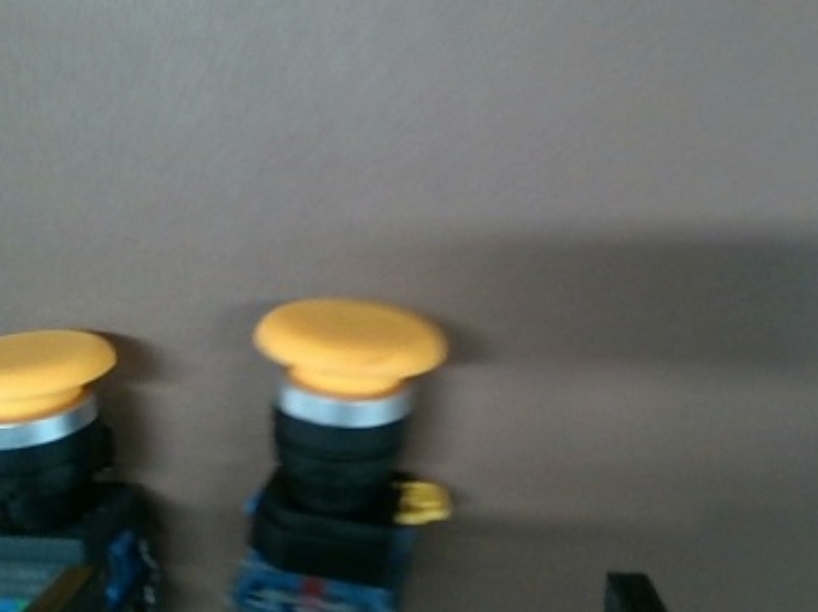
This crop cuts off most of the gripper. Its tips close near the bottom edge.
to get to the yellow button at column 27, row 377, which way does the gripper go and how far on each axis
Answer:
Left by 0.072 metres, up by 0.038 metres, forward by 0.020 metres
